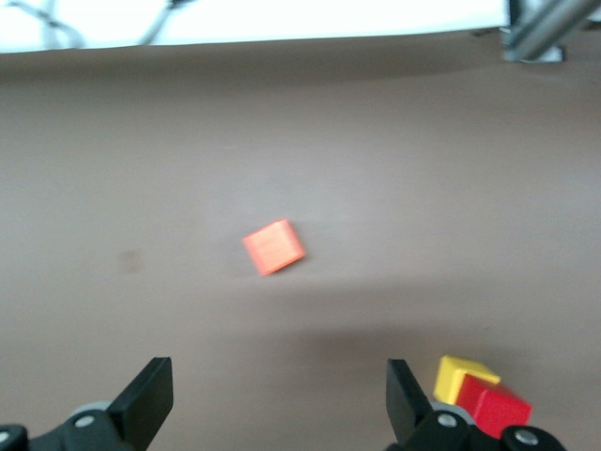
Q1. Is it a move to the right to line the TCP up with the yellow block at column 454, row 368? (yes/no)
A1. yes

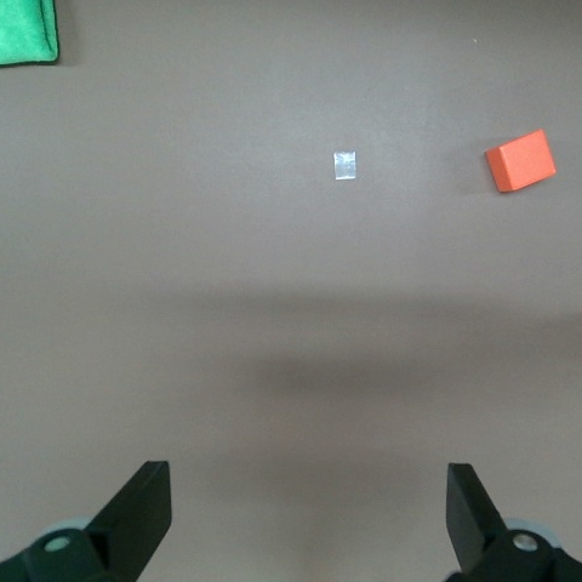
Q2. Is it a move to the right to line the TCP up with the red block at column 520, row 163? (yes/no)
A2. yes

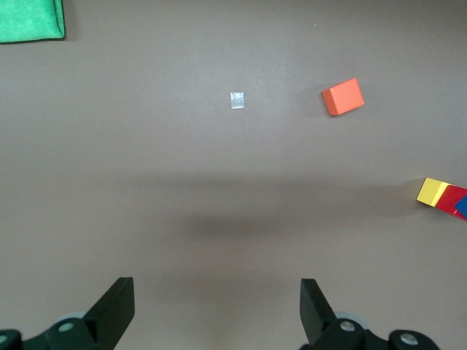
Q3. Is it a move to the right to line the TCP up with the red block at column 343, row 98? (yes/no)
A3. yes

